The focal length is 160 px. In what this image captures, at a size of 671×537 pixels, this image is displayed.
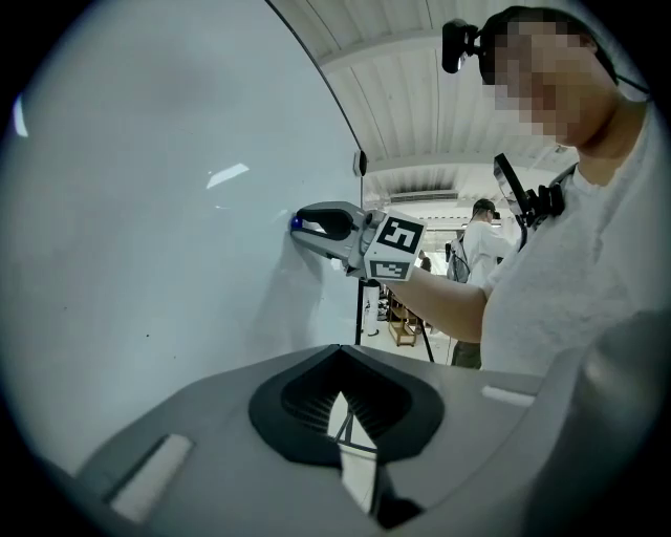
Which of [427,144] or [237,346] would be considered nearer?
[237,346]

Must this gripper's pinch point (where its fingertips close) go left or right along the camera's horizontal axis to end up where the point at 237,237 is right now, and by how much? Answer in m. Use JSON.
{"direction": "left", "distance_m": 0.125}

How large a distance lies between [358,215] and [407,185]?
3.598 meters

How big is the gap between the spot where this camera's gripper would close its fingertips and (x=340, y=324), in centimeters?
38.5

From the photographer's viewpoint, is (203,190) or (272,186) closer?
(203,190)

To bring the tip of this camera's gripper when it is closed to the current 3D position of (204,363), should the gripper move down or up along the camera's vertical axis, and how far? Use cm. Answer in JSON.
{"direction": "down", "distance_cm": 4.7}

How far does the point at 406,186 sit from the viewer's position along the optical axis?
3079mm

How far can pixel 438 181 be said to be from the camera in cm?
269.1

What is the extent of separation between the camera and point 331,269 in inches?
16.18

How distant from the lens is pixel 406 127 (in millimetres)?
1611

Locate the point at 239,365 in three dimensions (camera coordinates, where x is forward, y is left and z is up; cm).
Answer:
(16.2, 12.2, -12.3)

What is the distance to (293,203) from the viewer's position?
0.849 ft

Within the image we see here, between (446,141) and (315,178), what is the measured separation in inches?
106.20

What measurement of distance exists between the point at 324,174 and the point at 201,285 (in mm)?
352

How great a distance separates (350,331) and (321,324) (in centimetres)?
25.2

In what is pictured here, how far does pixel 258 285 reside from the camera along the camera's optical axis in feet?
0.649

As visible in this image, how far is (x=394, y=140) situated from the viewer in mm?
1888

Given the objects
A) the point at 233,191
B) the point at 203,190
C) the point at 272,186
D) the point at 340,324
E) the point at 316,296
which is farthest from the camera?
the point at 340,324

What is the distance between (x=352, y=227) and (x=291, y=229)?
9.7 cm

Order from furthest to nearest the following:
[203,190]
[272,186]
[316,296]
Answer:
1. [316,296]
2. [272,186]
3. [203,190]

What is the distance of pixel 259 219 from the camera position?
0.196 meters

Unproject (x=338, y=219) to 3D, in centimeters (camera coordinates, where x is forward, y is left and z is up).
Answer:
(25.5, -0.2, 7.9)

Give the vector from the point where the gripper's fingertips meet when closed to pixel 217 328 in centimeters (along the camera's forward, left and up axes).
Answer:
(3.2, 13.7, -1.3)

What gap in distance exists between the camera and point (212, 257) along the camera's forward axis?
13.9 centimetres

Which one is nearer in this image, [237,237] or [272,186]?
[237,237]

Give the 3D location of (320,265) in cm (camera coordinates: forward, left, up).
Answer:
(35.6, 3.7, 0.4)

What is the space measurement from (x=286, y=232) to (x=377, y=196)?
12.637 feet
